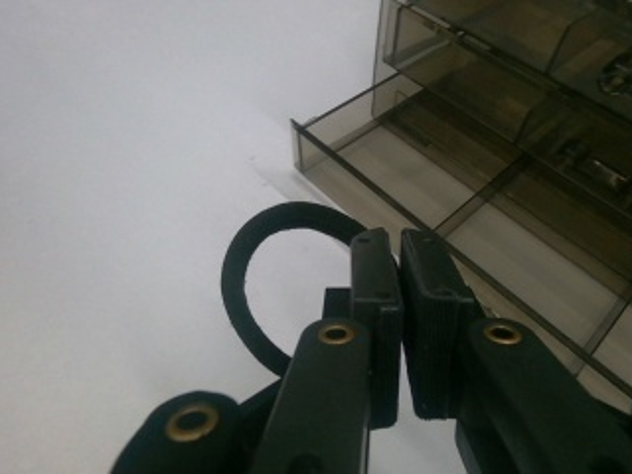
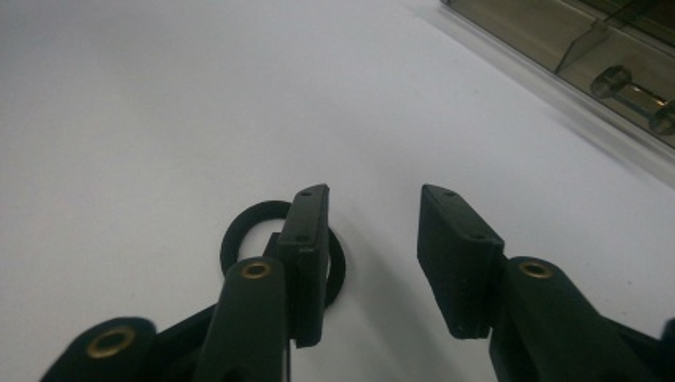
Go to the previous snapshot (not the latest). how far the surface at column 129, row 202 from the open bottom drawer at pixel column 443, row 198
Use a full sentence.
The distance from the surface at column 129, row 202 to the open bottom drawer at pixel column 443, row 198 is 14.5 centimeters.
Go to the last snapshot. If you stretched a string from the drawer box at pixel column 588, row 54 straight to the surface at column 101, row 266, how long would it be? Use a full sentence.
The direct distance between the drawer box at pixel column 588, row 54 and the surface at column 101, row 266 works out to 21.2 centimeters.
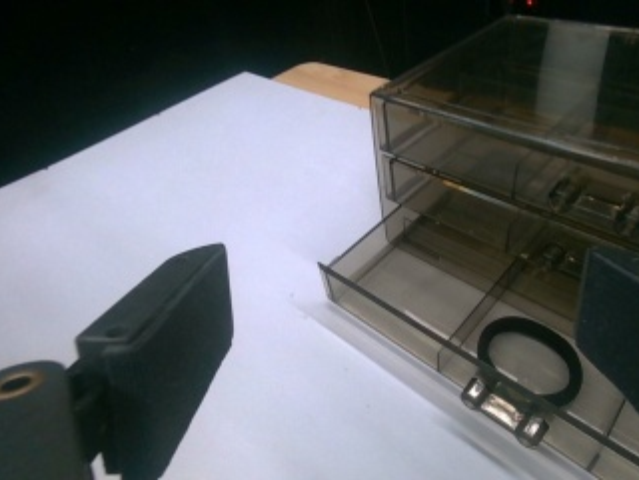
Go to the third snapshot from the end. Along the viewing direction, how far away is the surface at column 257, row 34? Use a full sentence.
The camera is separated from the surface at column 257, row 34 by 28.2 centimeters.
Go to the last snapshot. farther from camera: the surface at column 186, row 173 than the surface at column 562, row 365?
Yes
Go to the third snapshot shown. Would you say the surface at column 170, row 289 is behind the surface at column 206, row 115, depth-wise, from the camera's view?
No
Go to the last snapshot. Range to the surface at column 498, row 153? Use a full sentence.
The surface at column 498, row 153 is at a depth of 17.7 centimeters.
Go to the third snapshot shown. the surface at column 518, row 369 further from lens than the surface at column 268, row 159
No
